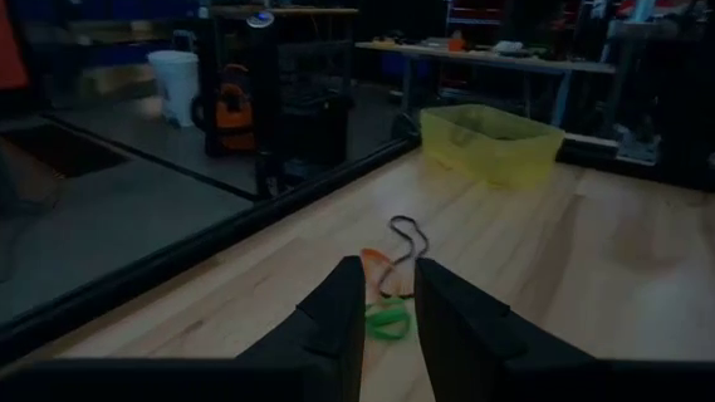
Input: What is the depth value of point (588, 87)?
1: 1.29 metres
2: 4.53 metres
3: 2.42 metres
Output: 3
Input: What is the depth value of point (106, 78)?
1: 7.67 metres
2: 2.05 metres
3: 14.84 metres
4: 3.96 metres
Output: 4
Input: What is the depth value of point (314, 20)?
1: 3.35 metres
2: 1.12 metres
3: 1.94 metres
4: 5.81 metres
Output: 1
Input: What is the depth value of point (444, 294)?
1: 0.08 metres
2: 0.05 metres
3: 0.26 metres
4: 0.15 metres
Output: 1
